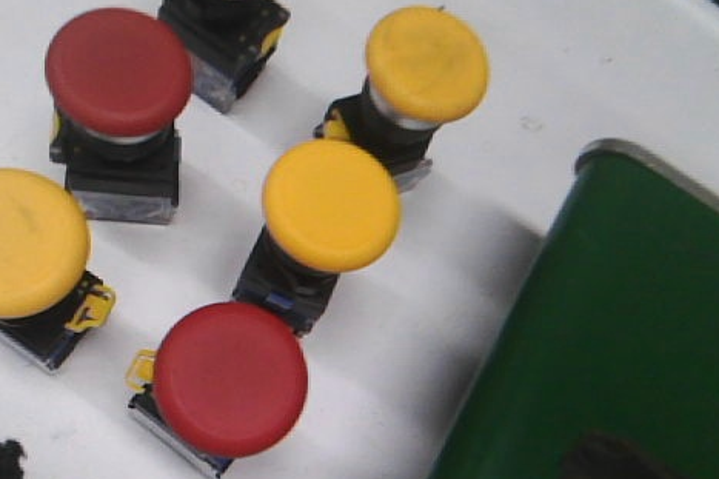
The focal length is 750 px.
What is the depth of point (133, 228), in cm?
26.6
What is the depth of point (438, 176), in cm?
29.8
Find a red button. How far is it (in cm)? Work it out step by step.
Location: (228, 384)
Opposite edges: (230, 302), (230, 456)
Apparent span = 456 - 302 = 154 px
Real span ~ 3.8 cm
Distance = focal length * real span / apparent span = 750 * 3.8 / 154 = 18.5 cm
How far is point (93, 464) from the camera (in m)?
0.24
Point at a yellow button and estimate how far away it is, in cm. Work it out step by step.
Location: (6, 236)
Opposite edges: (5, 168), (5, 318)
Apparent span = 318 - 168 = 150 px
Real span ~ 3.8 cm
Distance = focal length * real span / apparent span = 750 * 3.8 / 150 = 19.0 cm
